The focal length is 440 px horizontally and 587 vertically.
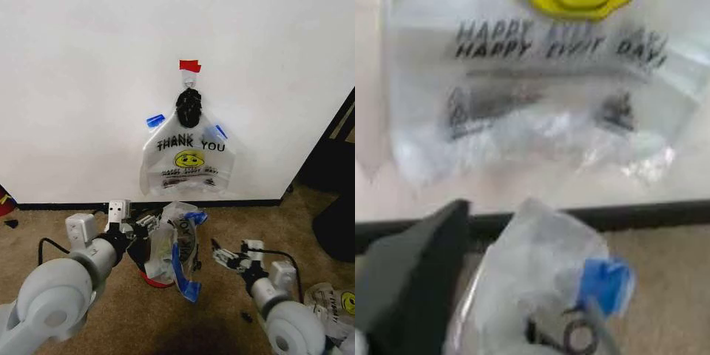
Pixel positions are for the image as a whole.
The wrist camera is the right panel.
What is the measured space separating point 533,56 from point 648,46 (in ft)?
0.394

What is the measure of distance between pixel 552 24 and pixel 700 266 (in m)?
0.519

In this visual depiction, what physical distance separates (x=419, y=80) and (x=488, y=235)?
29.7 cm

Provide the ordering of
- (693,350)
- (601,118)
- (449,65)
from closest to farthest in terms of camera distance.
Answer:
(449,65) < (601,118) < (693,350)

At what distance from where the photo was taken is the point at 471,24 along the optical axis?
0.387 meters

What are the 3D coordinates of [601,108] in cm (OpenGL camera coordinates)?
(8.0, 5.8, -50.7)

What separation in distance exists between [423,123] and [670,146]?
10.85 inches

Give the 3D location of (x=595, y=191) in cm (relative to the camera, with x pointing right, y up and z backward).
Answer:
(10.1, -1.7, -68.7)

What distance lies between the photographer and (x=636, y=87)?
0.483m

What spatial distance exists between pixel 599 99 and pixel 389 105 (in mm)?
226

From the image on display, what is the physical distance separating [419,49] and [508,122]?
0.127 m

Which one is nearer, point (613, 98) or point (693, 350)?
point (613, 98)

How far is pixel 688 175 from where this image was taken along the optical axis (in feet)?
2.410

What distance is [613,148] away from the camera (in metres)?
0.527

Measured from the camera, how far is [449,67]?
403 mm

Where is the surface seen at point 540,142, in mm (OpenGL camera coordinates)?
(10, 29, -509)

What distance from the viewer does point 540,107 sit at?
1.587 feet

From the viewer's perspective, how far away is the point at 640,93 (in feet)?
1.595

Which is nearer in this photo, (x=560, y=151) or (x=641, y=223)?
(x=560, y=151)

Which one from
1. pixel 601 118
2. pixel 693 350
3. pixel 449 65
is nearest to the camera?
pixel 449 65

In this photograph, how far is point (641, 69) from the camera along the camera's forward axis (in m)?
0.470

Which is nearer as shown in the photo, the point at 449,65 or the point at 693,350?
the point at 449,65

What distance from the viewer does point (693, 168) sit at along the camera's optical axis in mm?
725
